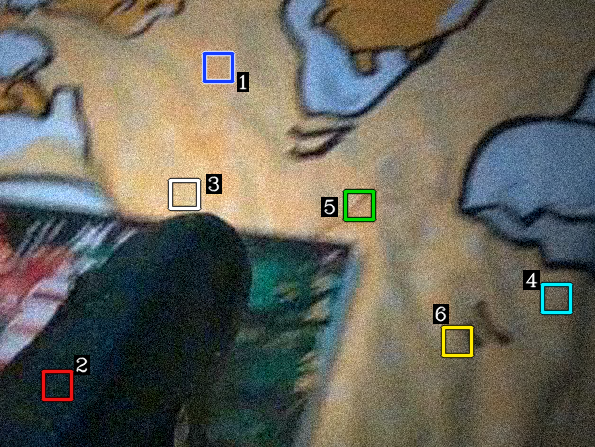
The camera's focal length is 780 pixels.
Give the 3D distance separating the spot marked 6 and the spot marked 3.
16 cm
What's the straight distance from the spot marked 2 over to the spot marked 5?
34 cm
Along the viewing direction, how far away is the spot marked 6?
37 cm
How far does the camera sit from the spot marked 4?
39 cm
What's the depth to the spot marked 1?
51 cm
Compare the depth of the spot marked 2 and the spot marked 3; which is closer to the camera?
the spot marked 2
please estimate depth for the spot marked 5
40 cm
